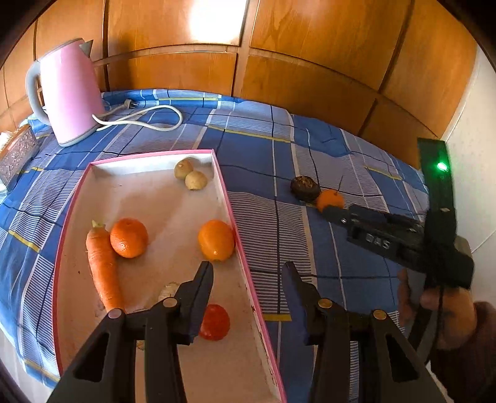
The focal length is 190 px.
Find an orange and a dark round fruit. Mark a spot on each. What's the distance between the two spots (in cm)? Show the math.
Orange: at (128, 232), depth ≈ 14.7 cm
Dark round fruit: at (305, 189), depth ≈ 25.4 cm
Offset in the image plane ≈ 19.5 cm
Depth offset = 25.4 − 14.7 = 10.7 cm
Distance = √(offset in the image plane² + depth offset²) = √(19.5² + 10.7²) = 22.2 cm
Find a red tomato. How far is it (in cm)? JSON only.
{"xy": [216, 323], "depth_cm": 12.8}
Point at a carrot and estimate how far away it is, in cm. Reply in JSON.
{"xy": [100, 252], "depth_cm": 13.4}
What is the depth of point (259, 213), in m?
0.232
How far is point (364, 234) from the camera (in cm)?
13.1
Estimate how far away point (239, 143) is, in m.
0.323
